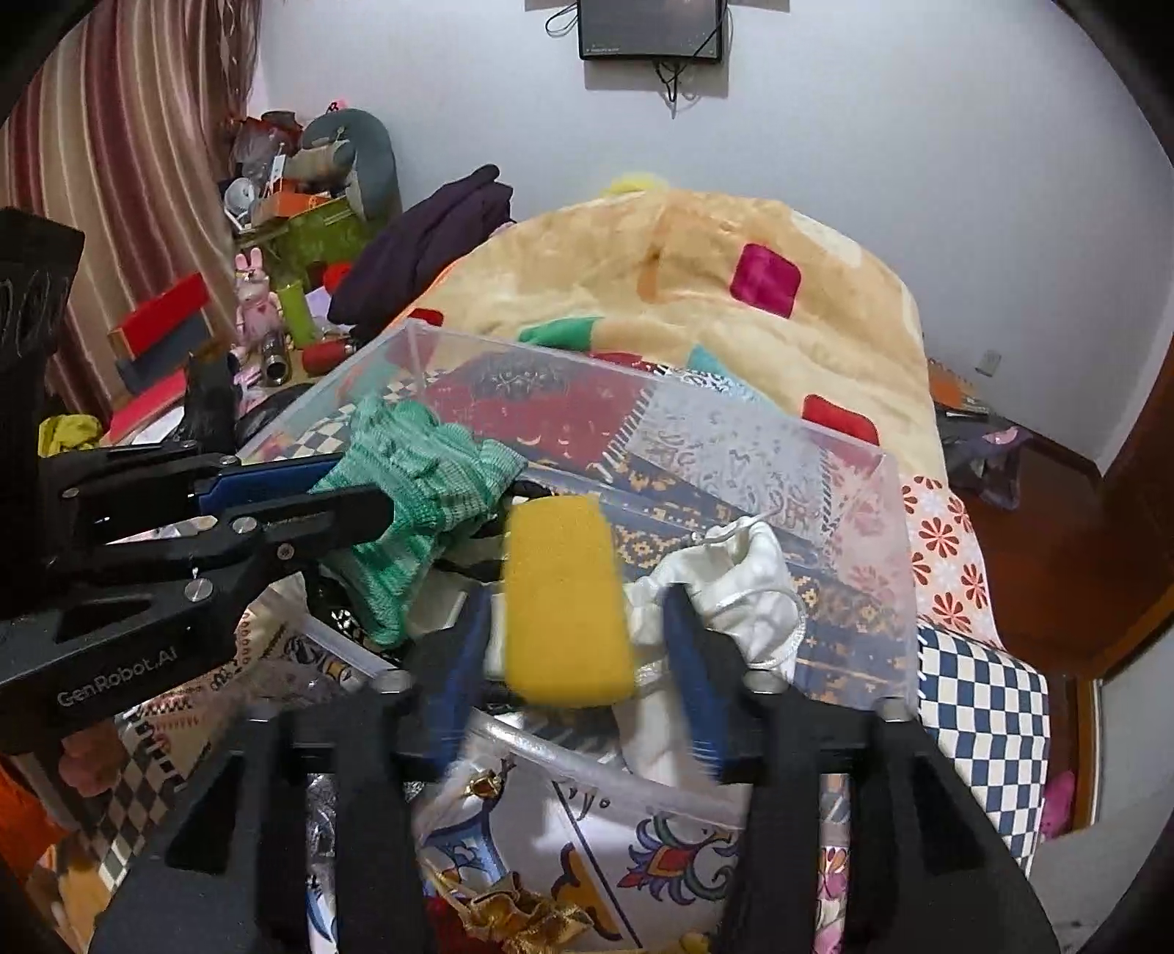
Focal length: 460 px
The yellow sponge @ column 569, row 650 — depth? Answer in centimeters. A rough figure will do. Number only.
12
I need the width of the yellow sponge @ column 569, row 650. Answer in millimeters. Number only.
33
